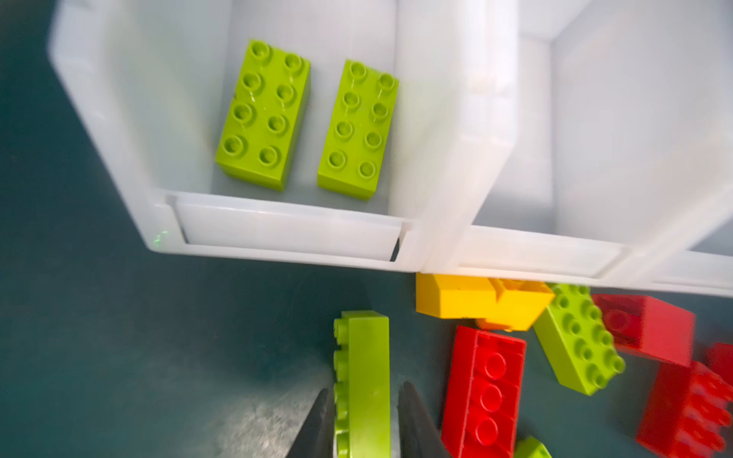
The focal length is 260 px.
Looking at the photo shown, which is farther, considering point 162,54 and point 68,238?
point 68,238

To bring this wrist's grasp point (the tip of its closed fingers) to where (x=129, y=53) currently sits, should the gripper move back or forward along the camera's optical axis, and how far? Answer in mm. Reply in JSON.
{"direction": "back", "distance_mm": 21}

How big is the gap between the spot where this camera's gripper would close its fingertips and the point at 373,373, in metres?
0.017

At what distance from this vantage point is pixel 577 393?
173 millimetres

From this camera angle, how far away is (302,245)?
4.43 inches

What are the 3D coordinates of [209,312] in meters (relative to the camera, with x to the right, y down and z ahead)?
(-0.077, 0.029, 0.131)

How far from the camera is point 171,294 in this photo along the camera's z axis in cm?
12.9

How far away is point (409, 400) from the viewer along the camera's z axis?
0.083 metres

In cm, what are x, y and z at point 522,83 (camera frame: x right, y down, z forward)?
(11.5, -11.1, 18.2)

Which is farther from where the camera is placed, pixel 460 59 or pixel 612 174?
pixel 612 174

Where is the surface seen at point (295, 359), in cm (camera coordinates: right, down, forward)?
(-3.5, 5.4, 13.8)

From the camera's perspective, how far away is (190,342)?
129 mm

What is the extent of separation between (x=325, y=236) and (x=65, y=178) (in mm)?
131

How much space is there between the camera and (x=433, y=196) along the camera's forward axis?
99mm

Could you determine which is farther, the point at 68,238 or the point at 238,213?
the point at 68,238

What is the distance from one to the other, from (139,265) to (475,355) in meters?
0.181

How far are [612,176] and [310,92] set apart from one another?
0.178m

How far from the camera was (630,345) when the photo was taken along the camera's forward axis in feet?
0.508

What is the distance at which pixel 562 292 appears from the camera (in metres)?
0.153

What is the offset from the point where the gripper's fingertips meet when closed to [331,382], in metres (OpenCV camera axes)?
(-0.015, 0.016, 0.047)

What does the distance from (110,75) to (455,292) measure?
0.467 feet

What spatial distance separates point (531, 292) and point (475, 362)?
0.153 ft

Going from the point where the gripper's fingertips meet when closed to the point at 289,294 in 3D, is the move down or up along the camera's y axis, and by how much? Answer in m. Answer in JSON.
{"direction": "up", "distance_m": 0.029}

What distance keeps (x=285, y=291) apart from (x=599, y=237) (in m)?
0.183

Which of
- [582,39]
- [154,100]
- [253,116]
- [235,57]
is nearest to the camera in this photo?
[154,100]

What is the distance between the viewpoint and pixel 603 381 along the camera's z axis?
15.1 centimetres

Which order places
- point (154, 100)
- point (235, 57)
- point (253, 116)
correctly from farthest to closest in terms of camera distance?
1. point (235, 57)
2. point (253, 116)
3. point (154, 100)
